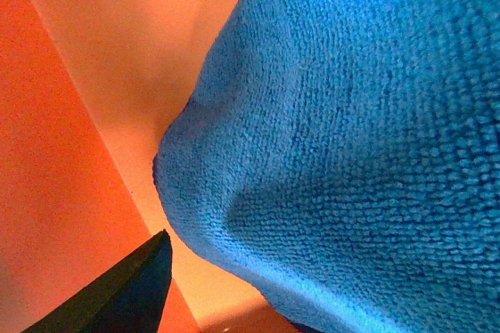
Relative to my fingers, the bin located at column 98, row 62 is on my left.
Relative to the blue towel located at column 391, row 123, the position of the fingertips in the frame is lower.
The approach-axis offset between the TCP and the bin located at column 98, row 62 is 11.6 centimetres.
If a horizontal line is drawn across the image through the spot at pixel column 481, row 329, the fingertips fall above it.
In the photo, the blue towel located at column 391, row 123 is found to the right of the gripper.
